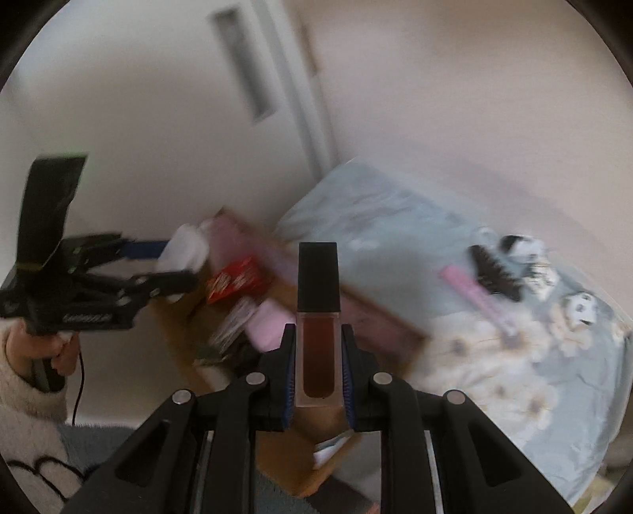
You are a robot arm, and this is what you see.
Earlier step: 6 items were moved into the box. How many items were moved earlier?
6 items
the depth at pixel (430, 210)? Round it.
By my estimate, pixel (430, 210) is 36 centimeters from the camera.
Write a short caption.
A gripper holds a small tube above a box of items beside a floral bed.
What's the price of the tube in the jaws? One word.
Unknown
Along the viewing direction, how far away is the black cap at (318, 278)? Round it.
Relative to the camera, the black cap at (318, 278) sits at a depth of 12 centimeters.
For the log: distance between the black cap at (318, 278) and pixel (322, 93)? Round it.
The actual distance between the black cap at (318, 278) and pixel (322, 93) is close to 37 centimeters.
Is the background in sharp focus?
No, the background looks soft and somewhat blurry.
